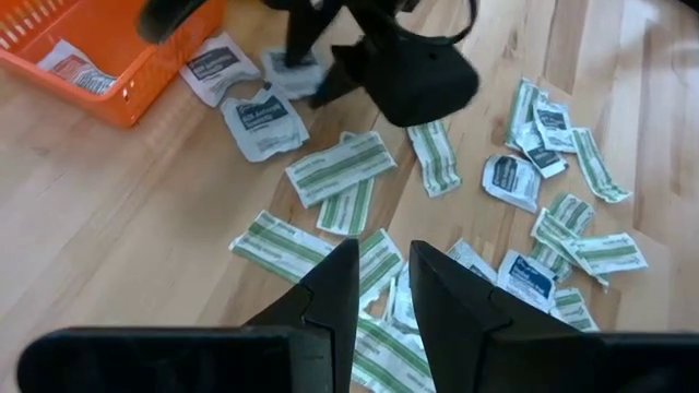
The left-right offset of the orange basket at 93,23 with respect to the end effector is 19.9 centimeters to the left.
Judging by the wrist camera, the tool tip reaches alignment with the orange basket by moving up.
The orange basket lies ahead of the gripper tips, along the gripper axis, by 18.7 centimeters.
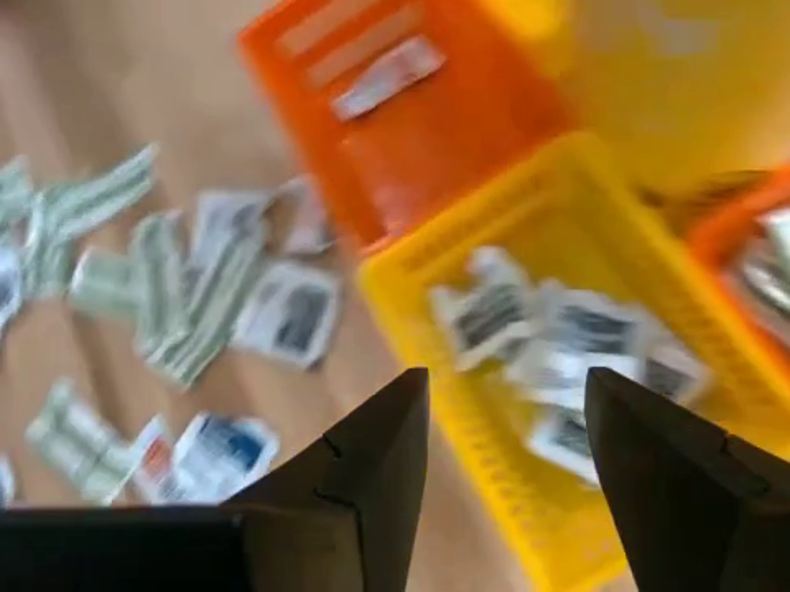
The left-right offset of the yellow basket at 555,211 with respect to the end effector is 3.4 centimeters to the right.
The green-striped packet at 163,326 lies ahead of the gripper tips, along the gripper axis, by 18.4 centimeters.
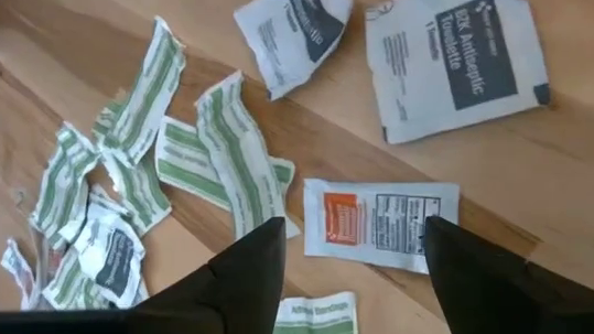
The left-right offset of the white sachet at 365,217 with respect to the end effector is 0.5 centimeters to the right.
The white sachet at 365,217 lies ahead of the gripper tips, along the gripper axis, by 3.0 centimeters.
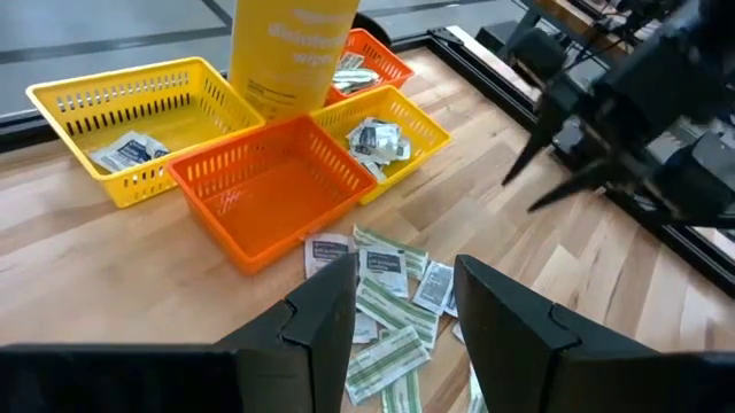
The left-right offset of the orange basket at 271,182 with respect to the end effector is 11.3 centimeters to the left.
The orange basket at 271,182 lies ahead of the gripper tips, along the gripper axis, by 27.7 centimeters.
